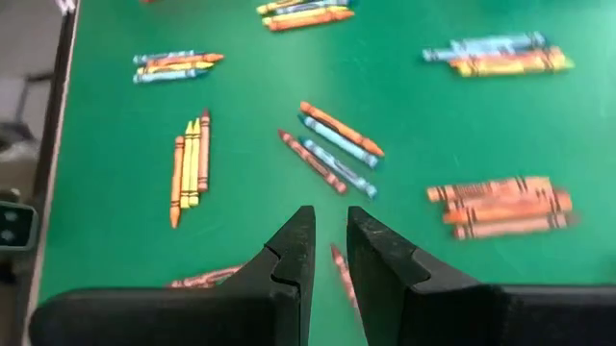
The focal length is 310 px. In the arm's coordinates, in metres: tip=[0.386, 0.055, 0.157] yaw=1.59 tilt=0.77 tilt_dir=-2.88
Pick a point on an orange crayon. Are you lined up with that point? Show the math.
Orange crayon: at (328, 120)
Going straight down, the gripper lands at: (362, 265)
Gap right in the image ≈ -0.023 m
Gap up in the image ≈ 0.129 m
Image right, in the arm's axes = (cos(yaw), sin(yaw)) = (cos(1.59), sin(1.59)) = (-0.019, 1.000)
Image up, in the arm's axes = (-sin(yaw), cos(yaw)) = (-1.000, -0.019)
Move = gap right × image right + gap up × image up = -0.023 × (-0.019, 1.000) + 0.129 × (-1.000, -0.019) = (-0.129, -0.025) m
Goal = tip + move = (0.386, 0.055) + (-0.129, -0.025) = (0.257, 0.030) m
Distance to move = √((-0.129)² + (-0.025)²) = 0.131 m
Lined up (within 0.02 m)? 0.131 ≥ 0.02, so no
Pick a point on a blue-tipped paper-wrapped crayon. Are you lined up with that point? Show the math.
Blue-tipped paper-wrapped crayon: at (189, 73)
Going straight down, the gripper lands at: (362, 265)
Gap right in the image ≈ -0.175 m
Gap up in the image ≈ 0.205 m
Image right, in the arm's axes = (cos(yaw), sin(yaw)) = (cos(1.59), sin(1.59)) = (-0.019, 1.000)
Image up, in the arm's axes = (-sin(yaw), cos(yaw)) = (-1.000, -0.019)
Move = gap right × image right + gap up × image up = -0.175 × (-0.019, 1.000) + 0.205 × (-1.000, -0.019) = (-0.202, -0.179) m
Goal = tip + move = (0.386, 0.055) + (-0.202, -0.179) = (0.184, -0.124) m
Distance to move = √((-0.202)² + (-0.179)²) = 0.270 m
Lined up (within 0.02 m)? 0.270 ≥ 0.02, so no
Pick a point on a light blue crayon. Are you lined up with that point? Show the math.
Light blue crayon: at (367, 158)
Going straight down, the gripper lands at: (362, 265)
Gap right in the image ≈ 0.010 m
Gap up in the image ≈ 0.090 m
Image right, in the arm's axes = (cos(yaw), sin(yaw)) = (cos(1.59), sin(1.59)) = (-0.019, 1.000)
Image up, in the arm's axes = (-sin(yaw), cos(yaw)) = (-1.000, -0.019)
Move = gap right × image right + gap up × image up = 0.010 × (-0.019, 1.000) + 0.090 × (-1.000, -0.019) = (-0.090, 0.008) m
Goal = tip + move = (0.386, 0.055) + (-0.090, 0.008) = (0.296, 0.063) m
Distance to move = √((-0.090)² + 0.008²) = 0.090 m
Lined up (within 0.02 m)? 0.090 ≥ 0.02, so no
